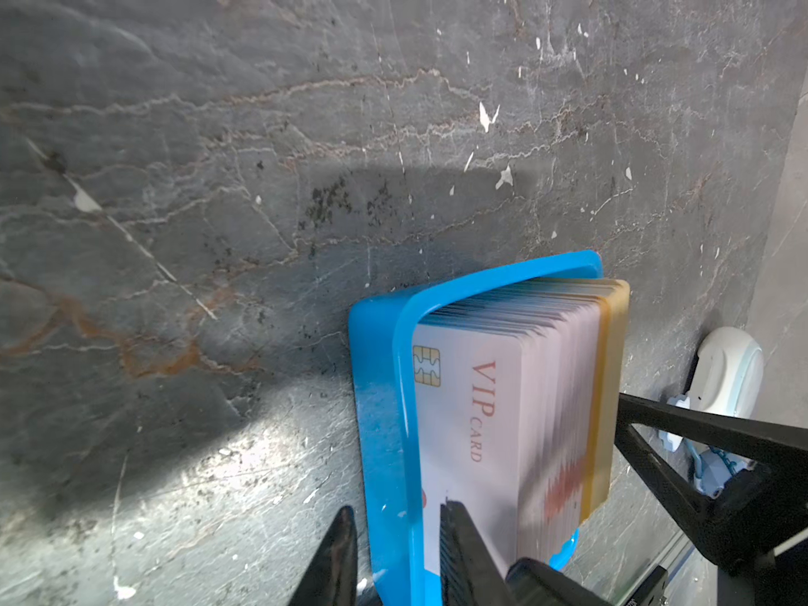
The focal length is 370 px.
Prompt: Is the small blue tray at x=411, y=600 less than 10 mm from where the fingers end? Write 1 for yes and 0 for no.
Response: 0

